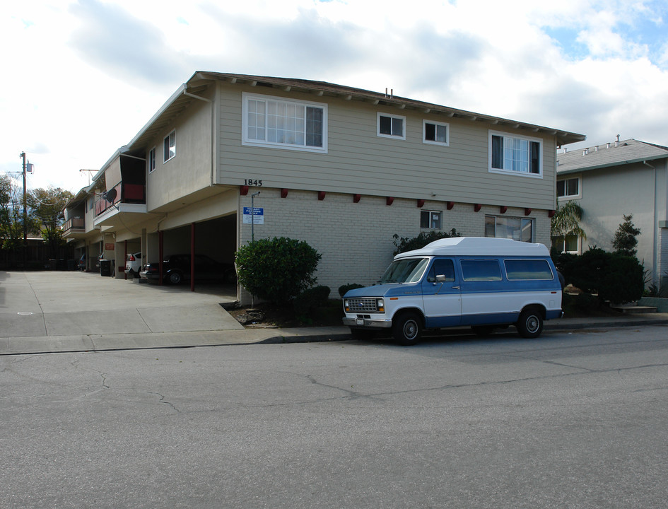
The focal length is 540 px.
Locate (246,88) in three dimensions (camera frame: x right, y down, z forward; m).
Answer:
(-2.46, -4.67, 15.26)

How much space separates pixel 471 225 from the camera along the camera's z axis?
19641mm

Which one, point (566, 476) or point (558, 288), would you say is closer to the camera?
point (566, 476)

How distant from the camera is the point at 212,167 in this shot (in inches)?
599

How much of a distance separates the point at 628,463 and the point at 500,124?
1666 cm

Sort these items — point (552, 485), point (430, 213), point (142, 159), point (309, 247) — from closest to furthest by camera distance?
point (552, 485) → point (309, 247) → point (430, 213) → point (142, 159)

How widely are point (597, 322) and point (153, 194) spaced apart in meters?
17.3

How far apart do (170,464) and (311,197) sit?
493 inches

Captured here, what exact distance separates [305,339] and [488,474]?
827 centimetres

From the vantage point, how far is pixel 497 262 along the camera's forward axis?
12.7 meters

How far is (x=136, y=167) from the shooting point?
24.2 m

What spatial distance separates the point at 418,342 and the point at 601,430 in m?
6.14

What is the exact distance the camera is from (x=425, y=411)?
6.29 metres

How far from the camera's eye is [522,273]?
1300 cm

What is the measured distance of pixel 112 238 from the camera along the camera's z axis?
3850cm

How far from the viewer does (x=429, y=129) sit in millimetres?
18719

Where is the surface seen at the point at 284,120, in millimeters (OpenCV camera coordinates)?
(-1453, -3935, 15961)

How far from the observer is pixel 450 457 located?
4793 millimetres

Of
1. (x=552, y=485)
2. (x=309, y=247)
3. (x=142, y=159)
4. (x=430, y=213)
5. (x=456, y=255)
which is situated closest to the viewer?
(x=552, y=485)

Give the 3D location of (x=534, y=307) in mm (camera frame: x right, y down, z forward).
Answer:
(4806, 1265, 13055)

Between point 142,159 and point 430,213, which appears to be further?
point 142,159

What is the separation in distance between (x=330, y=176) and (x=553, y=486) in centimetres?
1326

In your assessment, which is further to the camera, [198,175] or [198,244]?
[198,244]
